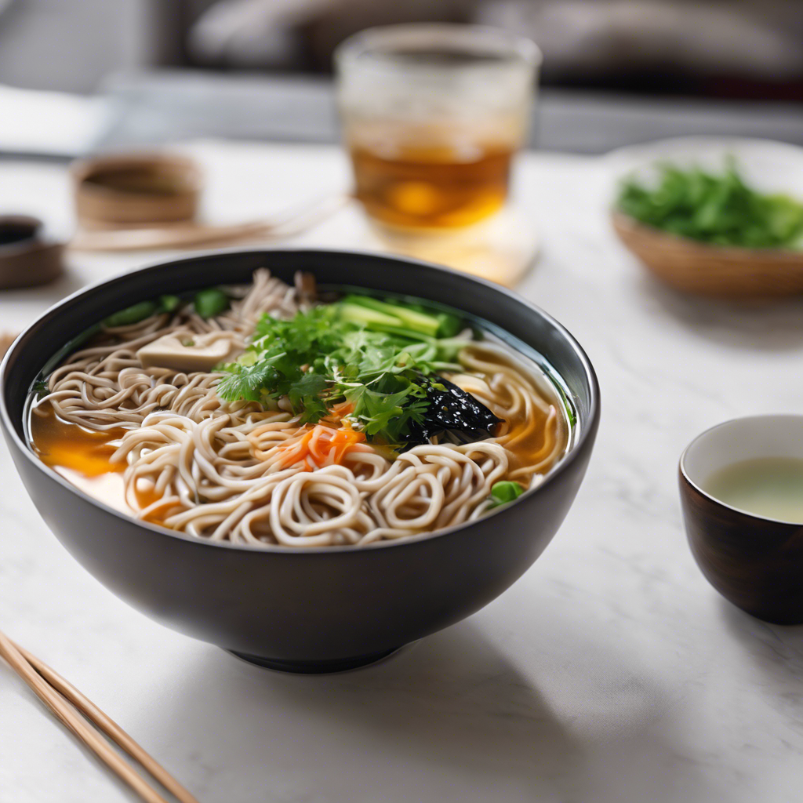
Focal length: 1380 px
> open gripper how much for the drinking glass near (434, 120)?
around 8.3 cm
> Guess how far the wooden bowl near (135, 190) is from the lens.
around 65.2 cm
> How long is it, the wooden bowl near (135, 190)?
around 5.8 cm
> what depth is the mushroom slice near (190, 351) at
around 43.3 cm
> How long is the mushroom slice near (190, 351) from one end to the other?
around 3.3 cm
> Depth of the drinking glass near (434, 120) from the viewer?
around 59.5 cm
